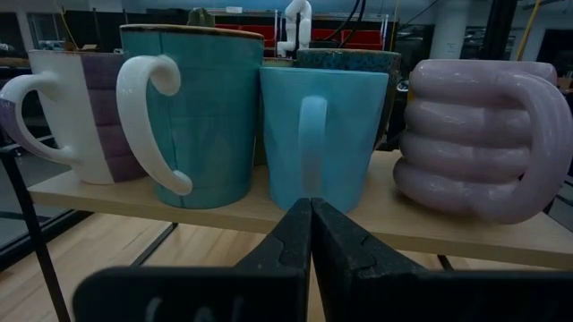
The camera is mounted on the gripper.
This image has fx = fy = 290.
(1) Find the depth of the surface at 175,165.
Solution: roughly 20 cm
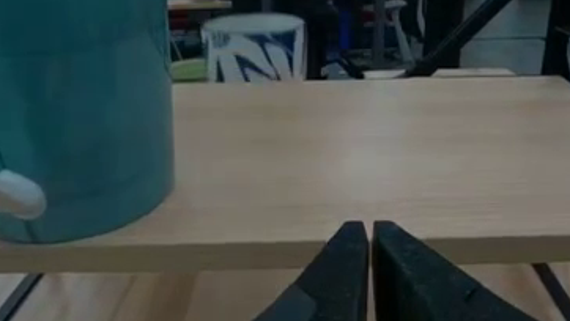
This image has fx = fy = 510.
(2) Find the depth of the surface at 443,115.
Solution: roughly 28 cm
